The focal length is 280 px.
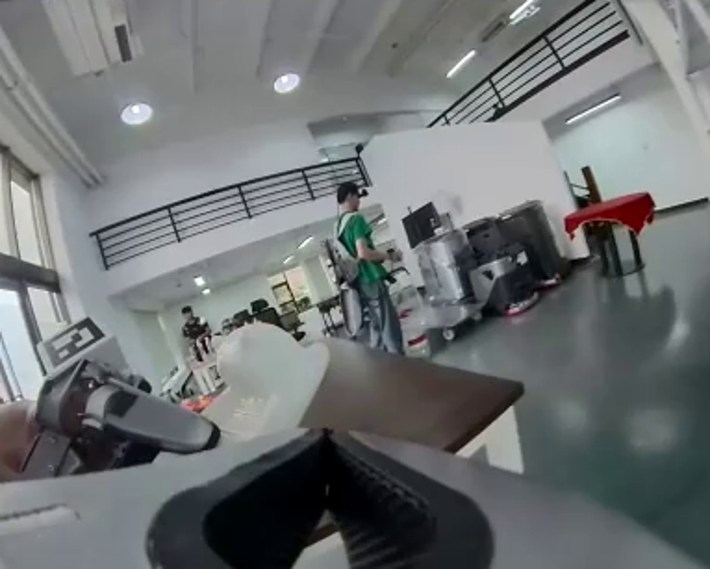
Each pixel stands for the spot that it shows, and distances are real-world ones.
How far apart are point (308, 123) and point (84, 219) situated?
502.8 centimetres

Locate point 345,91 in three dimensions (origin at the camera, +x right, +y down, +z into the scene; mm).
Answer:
(-147, -4722, 6155)

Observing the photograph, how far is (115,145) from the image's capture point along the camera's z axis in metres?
4.019

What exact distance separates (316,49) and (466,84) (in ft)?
15.063

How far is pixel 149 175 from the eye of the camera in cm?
432.0

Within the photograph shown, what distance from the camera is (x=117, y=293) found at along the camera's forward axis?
397.6cm

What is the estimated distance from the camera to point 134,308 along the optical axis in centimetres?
511.3

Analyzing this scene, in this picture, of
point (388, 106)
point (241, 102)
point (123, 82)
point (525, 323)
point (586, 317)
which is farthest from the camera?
point (388, 106)

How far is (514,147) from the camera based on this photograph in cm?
334.0

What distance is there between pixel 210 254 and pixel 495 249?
14.996 feet

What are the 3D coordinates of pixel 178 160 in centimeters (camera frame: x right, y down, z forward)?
(-336.8, -245.5, 460.8)

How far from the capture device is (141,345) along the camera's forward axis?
452.4 centimetres

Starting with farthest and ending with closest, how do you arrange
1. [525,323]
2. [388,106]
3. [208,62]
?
[388,106] > [208,62] > [525,323]

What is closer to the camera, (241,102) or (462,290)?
(462,290)

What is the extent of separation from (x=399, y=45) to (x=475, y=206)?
441.8 cm

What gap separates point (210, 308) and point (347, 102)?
6.169m

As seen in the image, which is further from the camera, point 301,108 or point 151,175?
point 301,108

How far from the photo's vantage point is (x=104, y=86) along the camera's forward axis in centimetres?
298.9

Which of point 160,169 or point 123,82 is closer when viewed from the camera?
point 123,82

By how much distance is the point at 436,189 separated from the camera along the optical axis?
4721 millimetres

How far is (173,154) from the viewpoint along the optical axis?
4.563 meters

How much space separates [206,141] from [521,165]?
18.224ft

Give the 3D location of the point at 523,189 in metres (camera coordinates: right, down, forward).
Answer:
(2.251, -1.250, 3.410)
